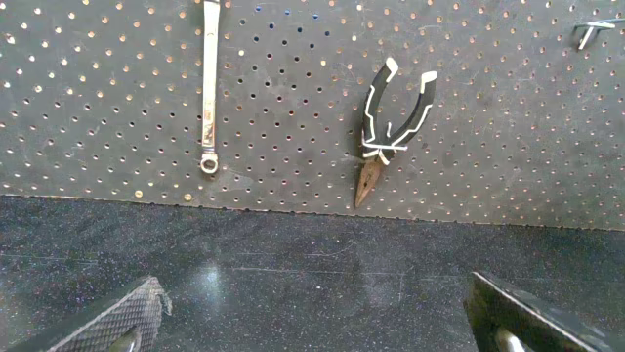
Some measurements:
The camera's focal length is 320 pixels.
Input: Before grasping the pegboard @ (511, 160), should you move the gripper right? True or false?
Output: True
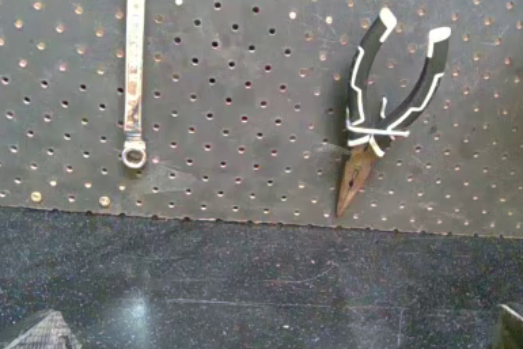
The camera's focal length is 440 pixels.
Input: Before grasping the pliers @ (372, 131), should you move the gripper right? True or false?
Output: True
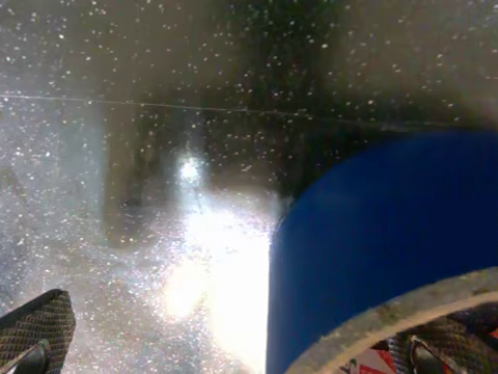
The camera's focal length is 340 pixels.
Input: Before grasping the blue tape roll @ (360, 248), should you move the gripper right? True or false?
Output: True
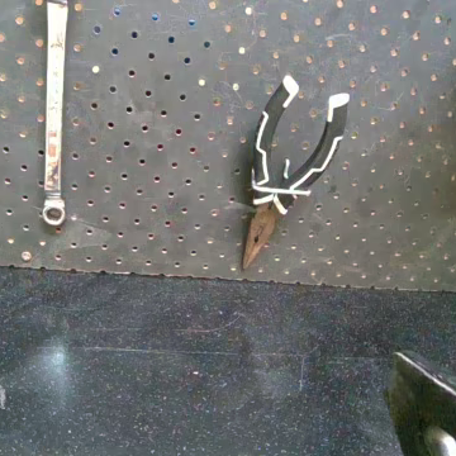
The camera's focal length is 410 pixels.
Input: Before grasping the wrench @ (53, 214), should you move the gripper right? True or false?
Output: False
